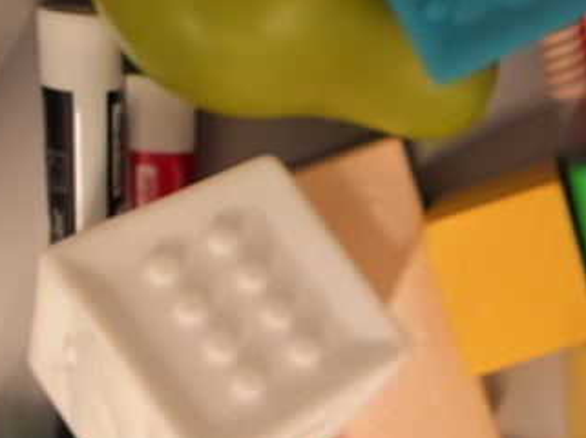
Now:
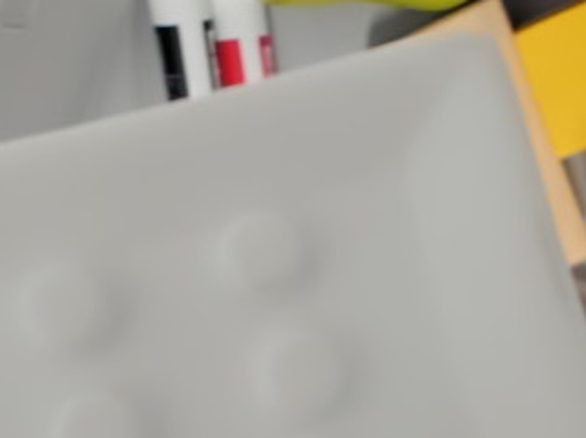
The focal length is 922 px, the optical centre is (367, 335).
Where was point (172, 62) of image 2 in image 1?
[57, 135]
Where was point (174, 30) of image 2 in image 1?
[67, 97]
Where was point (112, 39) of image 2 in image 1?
out of view
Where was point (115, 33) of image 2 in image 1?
out of view
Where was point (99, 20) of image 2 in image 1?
out of view
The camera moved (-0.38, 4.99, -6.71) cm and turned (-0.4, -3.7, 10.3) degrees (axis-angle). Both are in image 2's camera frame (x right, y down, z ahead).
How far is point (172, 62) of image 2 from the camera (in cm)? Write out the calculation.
Same point in image 1: (57, 135)
Lens distortion: small
With the camera's turn undone = (57, 135) rotated by (0.4, 3.7, -10.3) degrees = (91, 185)
Disparity in y = 185 - 62 = 123 px
Pixels from centre = 185 - 335 = -150 px
Depth = (focal length * move down - pixels from centre * move ahead) / disparity = (922 * 4.99 - (-150) * (-6.71)) / 123 = (4600.78 - 1006.5) / 123 = 3594.28 / 123 = 29.2 cm
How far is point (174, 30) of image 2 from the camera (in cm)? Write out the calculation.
Same point in image 1: (67, 97)
Lens distortion: small
With the camera's turn undone = (67, 97) rotated by (0.4, 3.7, -10.3) degrees = (94, 146)
Disparity in y = 146 - 30 = 116 px
Pixels from centre = 146 - 335 = -189 px
Depth = (focal length * move down - pixels from centre * move ahead) / disparity = (922 * 4.99 - (-189) * (-6.71)) / 116 = (4600.78 - 1268.19) / 116 = 3332.59 / 116 = 28.7 cm
